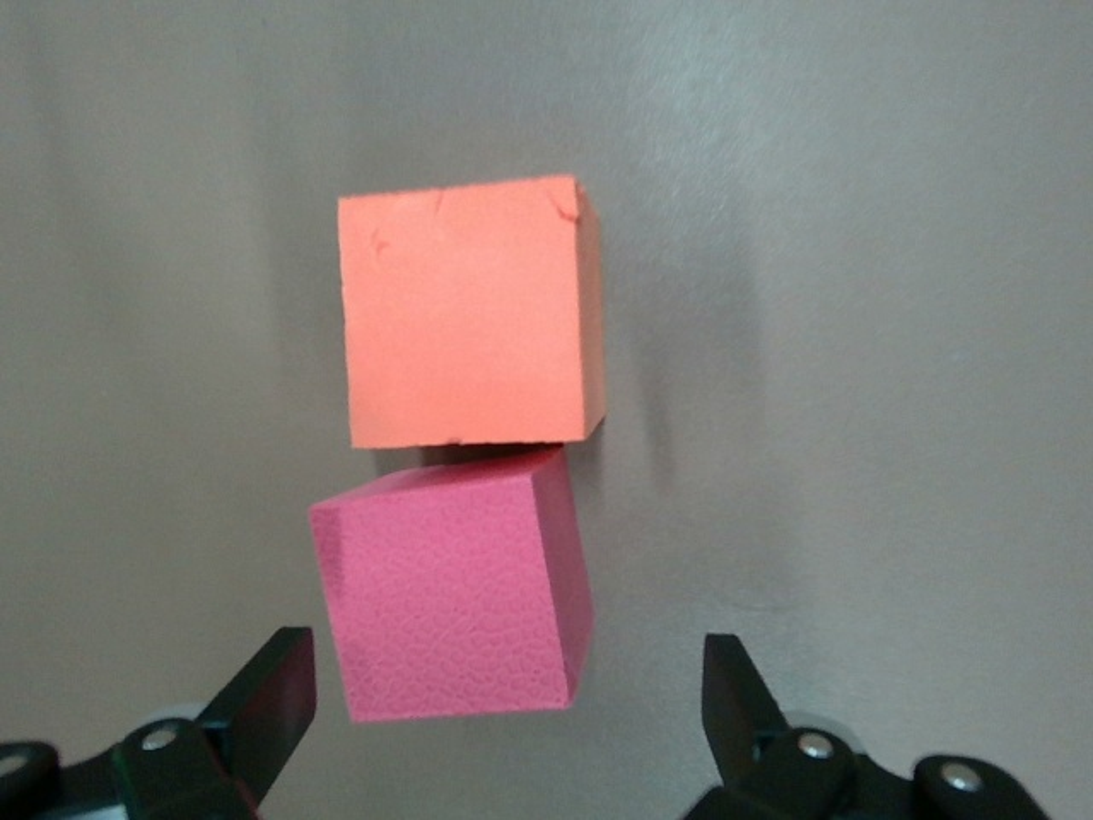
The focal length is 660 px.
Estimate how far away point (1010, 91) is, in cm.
18.6
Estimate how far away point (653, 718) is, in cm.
22.3
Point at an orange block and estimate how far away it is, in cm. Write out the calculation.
Pixel: (468, 282)
Opposite edges: (466, 187), (481, 441)
Span in pixels = √((481 − 466)² + (441 − 187)²) = 254 px
Real span ≈ 6.0 cm
Depth = focal length × real span ÷ span in pixels = 660 × 6.0 ÷ 254 = 15.6 cm
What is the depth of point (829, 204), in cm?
19.7
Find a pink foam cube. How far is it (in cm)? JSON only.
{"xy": [453, 562], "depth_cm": 16.6}
